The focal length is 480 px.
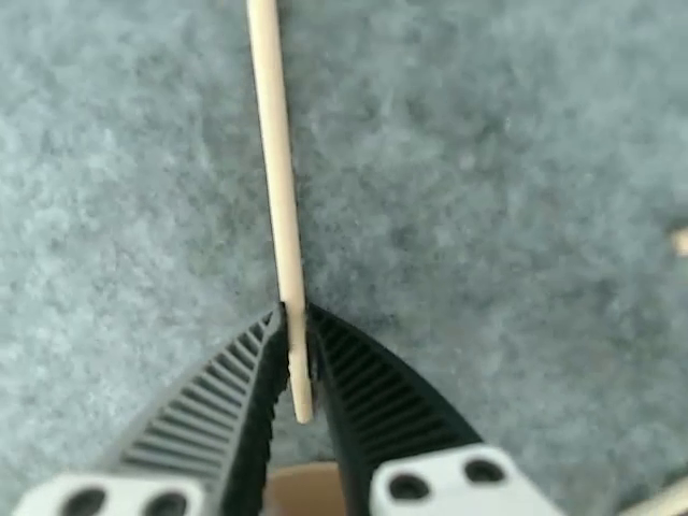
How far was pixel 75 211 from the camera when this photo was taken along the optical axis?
4.66 inches

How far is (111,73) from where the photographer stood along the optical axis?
108 millimetres

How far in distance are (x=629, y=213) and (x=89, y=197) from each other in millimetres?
122

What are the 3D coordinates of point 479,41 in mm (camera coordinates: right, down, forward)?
(27, -44, 97)

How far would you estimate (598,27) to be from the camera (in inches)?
3.72

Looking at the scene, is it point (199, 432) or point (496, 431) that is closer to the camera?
point (199, 432)

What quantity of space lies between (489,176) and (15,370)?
0.135 meters

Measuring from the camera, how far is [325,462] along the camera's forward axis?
0.132m

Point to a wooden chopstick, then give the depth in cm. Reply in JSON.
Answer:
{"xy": [274, 183], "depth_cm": 10.9}

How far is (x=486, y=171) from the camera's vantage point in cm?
10.5

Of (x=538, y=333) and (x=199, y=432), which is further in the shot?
(x=538, y=333)

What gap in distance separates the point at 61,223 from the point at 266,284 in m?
0.052

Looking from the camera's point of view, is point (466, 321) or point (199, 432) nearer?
point (199, 432)

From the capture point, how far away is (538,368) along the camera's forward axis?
0.117m

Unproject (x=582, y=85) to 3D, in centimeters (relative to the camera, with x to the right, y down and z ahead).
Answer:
(4.8, -3.5, 9.8)

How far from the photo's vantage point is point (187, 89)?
0.107 m

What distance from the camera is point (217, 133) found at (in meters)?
0.109

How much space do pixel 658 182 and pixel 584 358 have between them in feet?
0.140
